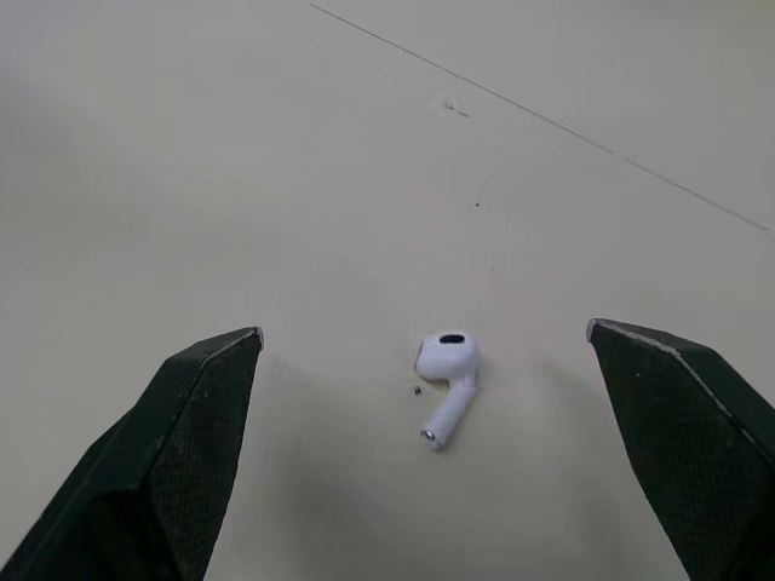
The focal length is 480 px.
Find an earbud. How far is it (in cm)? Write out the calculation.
Pixel: (447, 377)
Endpoints: (446, 332), (446, 443)
Span in pixels = 443 - 332 = 111 px
Real span ≈ 3.1 cm
Depth = focal length * real span / span in pixels = 480 * 3.1 / 111 = 13.4 cm
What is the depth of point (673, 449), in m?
0.073
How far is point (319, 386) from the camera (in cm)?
12.9
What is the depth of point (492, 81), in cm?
23.1
